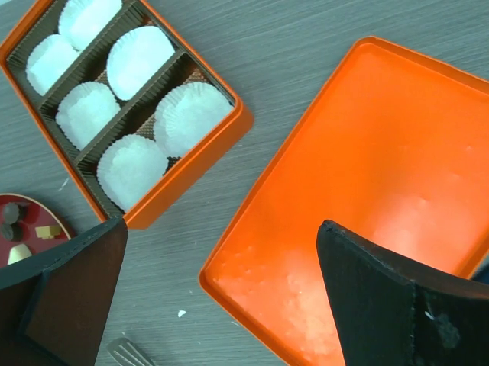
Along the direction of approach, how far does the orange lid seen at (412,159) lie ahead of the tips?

14.4 cm

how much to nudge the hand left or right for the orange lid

right: 18.6 cm

